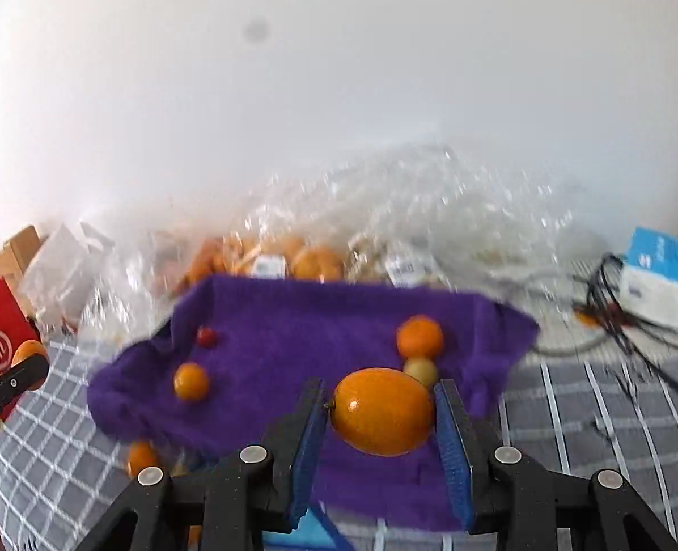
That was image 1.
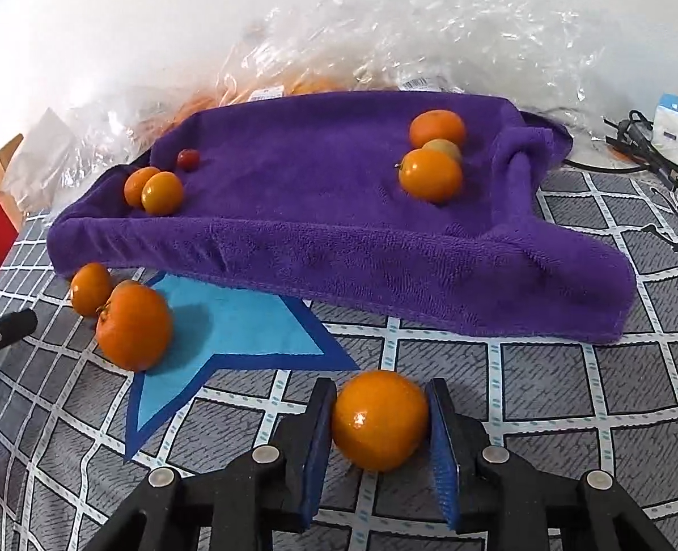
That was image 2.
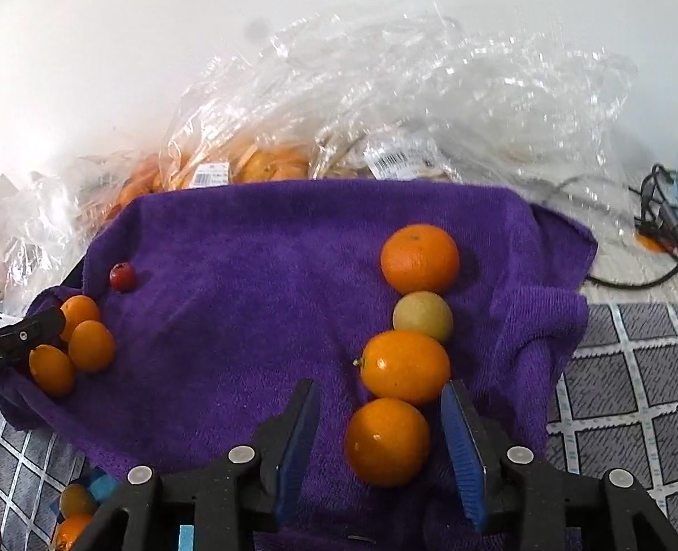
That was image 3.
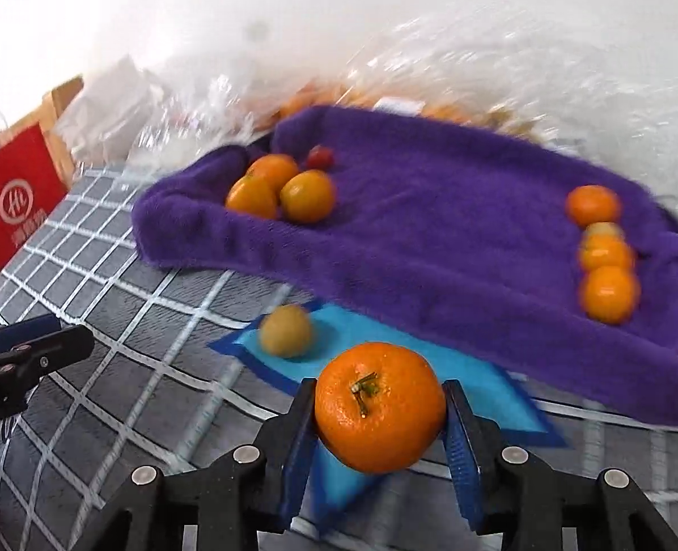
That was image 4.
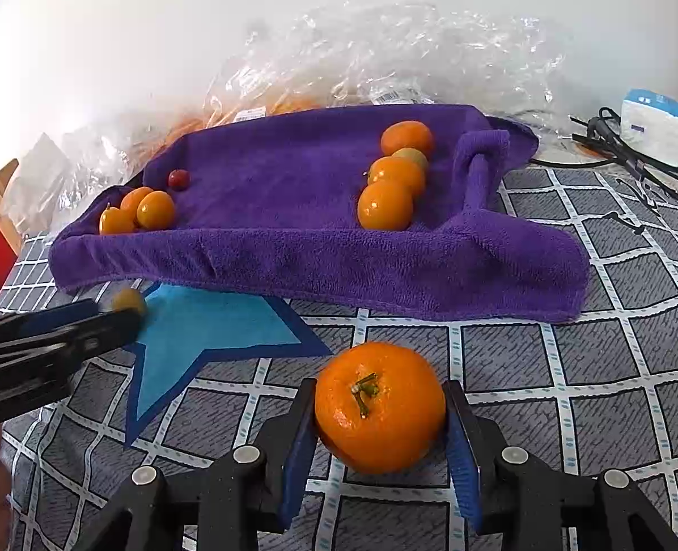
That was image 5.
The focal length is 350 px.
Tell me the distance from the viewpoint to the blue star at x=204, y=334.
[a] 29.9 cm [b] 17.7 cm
b
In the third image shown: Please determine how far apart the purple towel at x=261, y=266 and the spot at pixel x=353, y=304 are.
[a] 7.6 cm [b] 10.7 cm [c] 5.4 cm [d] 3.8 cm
a
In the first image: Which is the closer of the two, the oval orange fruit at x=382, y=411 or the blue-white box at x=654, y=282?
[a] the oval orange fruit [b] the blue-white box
a
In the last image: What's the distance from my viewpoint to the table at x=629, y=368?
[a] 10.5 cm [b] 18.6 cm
a
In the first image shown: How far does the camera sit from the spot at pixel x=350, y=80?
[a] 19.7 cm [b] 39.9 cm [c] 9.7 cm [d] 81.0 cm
b
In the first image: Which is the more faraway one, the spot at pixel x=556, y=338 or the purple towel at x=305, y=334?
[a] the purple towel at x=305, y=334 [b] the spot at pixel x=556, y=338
a
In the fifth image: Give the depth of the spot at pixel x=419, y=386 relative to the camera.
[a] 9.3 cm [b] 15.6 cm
a
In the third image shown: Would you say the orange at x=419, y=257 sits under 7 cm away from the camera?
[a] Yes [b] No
b
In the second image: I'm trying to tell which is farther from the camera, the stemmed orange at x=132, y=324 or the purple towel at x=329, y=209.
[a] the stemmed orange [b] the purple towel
b
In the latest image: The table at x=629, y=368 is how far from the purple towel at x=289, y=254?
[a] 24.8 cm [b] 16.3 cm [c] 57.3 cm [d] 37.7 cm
b
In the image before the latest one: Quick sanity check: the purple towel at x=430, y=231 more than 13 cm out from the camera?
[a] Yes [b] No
a
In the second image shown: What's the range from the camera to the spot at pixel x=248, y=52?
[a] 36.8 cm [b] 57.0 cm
a
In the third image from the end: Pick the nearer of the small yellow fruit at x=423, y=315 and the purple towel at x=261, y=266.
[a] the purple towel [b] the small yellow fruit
b
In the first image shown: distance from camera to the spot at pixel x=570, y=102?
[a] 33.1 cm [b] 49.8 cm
a
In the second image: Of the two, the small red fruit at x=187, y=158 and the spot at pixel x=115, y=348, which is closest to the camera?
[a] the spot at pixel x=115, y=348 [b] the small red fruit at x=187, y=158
a
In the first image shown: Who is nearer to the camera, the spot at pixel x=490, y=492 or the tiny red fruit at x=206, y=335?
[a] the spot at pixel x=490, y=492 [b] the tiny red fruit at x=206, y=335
a
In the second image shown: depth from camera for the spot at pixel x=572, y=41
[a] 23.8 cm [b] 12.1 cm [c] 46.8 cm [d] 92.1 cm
a
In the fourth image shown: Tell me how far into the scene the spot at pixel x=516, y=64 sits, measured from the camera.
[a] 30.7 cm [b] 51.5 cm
a
